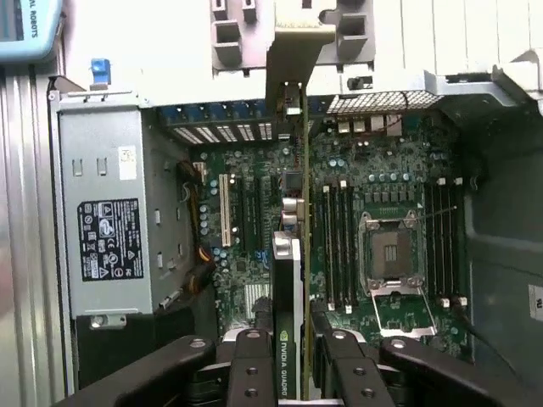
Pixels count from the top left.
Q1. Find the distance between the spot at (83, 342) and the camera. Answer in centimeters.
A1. 26.9

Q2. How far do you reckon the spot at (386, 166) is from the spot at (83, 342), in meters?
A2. 0.363

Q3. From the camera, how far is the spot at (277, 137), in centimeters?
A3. 40.0

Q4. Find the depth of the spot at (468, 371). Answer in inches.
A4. 3.3

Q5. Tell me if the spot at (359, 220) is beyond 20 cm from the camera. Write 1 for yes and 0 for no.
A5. 1

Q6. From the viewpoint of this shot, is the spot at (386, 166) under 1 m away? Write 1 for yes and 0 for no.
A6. 1

